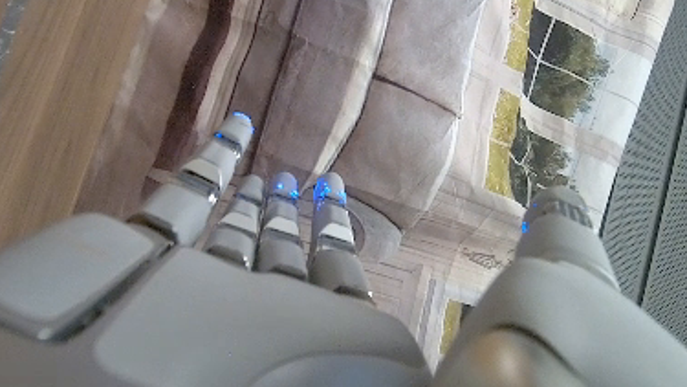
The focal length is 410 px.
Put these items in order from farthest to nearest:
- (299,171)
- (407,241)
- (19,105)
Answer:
1. (407,241)
2. (299,171)
3. (19,105)

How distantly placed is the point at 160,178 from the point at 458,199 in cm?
41.1

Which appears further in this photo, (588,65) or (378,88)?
(588,65)

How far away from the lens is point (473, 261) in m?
0.687

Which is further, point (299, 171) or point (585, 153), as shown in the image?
point (585, 153)

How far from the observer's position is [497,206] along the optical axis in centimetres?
61.7

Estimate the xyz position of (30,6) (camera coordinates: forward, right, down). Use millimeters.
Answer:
(281, -225, -124)

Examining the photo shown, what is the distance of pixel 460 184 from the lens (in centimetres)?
59.3

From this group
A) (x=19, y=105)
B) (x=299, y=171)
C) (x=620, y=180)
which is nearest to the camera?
(x=19, y=105)

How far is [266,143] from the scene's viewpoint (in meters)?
0.520

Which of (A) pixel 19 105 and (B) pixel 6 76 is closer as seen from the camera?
(B) pixel 6 76

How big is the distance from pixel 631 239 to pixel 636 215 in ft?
0.246

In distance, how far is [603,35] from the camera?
74.4 centimetres

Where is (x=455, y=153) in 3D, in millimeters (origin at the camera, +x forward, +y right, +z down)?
(586, 157, -53)

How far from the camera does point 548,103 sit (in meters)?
0.736

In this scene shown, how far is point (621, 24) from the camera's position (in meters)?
0.750

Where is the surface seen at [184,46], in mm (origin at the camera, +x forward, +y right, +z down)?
(519, -208, -176)

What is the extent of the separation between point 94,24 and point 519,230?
0.611 meters

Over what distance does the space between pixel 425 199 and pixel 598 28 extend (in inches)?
18.24

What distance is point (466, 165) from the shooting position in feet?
1.946

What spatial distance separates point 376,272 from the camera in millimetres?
639

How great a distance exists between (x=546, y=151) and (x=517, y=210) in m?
0.170

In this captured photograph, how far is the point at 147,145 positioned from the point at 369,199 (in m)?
0.301
